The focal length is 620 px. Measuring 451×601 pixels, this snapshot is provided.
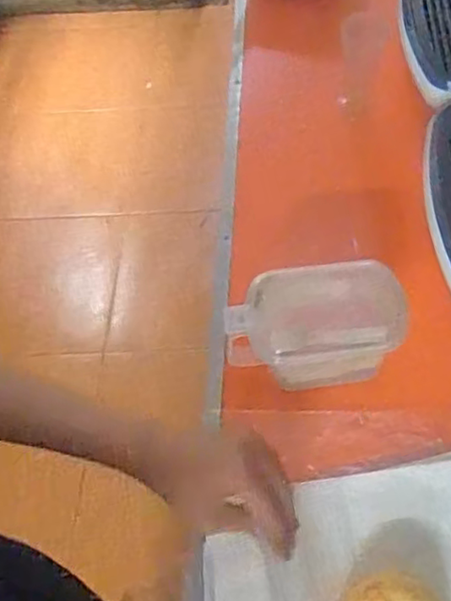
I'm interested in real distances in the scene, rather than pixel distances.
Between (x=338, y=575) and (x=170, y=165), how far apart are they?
4.782 ft

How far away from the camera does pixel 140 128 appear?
1.92 meters

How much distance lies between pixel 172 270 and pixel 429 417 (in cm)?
108.2

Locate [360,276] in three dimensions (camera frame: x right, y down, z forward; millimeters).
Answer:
(117, -22, 528)

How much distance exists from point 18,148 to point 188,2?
794 mm

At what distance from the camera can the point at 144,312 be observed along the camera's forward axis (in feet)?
5.26

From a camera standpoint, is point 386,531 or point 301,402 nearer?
point 386,531

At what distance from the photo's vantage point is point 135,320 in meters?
1.61

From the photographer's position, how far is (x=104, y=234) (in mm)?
1729

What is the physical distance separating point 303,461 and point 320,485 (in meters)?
0.03

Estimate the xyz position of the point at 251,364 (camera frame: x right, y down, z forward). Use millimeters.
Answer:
(26, 58, 598)

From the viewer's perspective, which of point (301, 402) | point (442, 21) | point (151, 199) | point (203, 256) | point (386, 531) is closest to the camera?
point (386, 531)

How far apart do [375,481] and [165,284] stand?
1094mm

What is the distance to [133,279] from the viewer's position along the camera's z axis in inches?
61.81

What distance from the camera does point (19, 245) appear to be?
5.890ft

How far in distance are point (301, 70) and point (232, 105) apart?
0.400 feet

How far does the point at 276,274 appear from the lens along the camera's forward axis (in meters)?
0.54

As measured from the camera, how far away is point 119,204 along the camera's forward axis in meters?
1.79

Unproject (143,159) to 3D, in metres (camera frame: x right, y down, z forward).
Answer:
(-0.241, -0.423, 1.848)

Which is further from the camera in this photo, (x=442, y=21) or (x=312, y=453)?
(x=442, y=21)

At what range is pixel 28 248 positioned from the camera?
5.872 ft

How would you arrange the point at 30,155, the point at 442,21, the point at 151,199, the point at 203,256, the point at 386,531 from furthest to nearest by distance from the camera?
the point at 30,155 > the point at 151,199 > the point at 203,256 > the point at 442,21 > the point at 386,531

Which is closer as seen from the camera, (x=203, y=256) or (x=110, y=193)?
(x=203, y=256)
